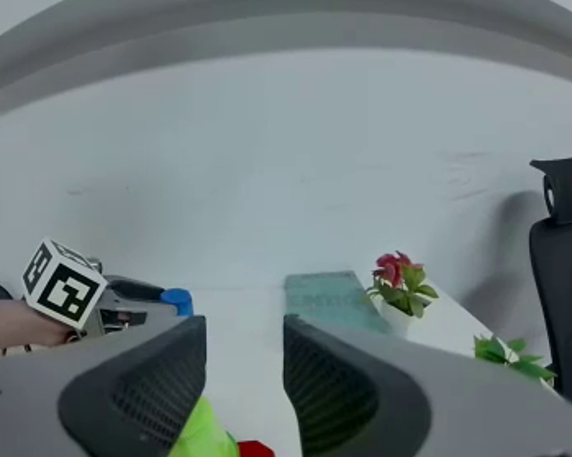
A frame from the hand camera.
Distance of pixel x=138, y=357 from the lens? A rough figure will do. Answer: About 60mm
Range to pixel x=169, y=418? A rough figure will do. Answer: About 73mm
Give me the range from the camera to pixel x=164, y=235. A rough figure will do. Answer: About 577mm
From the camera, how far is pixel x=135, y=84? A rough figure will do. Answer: About 465mm
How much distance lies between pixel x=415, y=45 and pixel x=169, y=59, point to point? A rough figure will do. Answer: About 601mm
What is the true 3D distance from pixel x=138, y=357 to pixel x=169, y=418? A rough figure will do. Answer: About 34mm
